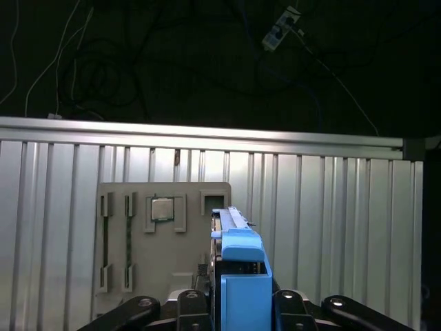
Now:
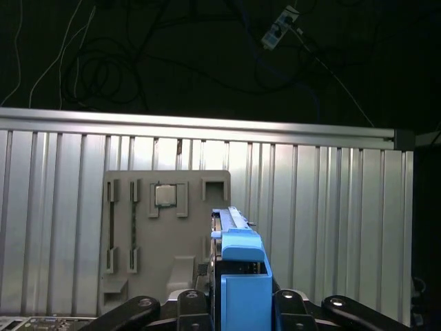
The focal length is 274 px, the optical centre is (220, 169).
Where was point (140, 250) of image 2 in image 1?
[136, 267]
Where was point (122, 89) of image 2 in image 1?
[120, 91]
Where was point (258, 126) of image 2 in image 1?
[260, 136]
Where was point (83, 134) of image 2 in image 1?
[75, 144]
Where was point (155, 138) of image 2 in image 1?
[151, 148]
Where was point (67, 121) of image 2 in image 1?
[59, 130]
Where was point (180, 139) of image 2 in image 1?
[178, 149]
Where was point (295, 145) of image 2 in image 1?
[299, 156]
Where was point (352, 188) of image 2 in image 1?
[359, 201]
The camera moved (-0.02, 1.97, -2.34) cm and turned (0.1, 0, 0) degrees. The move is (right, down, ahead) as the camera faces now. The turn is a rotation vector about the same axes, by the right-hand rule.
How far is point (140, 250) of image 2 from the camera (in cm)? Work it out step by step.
Match in image 1: (136, 267)
Lens distortion: small
With the camera's turn undone = (136, 267) rotated by (-0.1, 0, 0) degrees = (136, 268)
Shift in y = 268 - 250 = 18 px
Pixels from centre = 268 - 169 = 99 px
Depth = (focal length * move down - pixels from centre * move ahead) / shift = (274 * 1.97 - 99 * (-2.34)) / 18 = (539.78 - (-231.66)) / 18 = 771.44 / 18 = 42.9 cm
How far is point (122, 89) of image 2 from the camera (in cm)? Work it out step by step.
Match in image 1: (120, 91)
Lens distortion: small
With the camera's turn undone = (120, 91) rotated by (-0.1, 0, 0) degrees = (120, 92)
Shift in y = 92 - 89 = 3 px, too small to triangulate
Estimated depth: about 124.0 cm
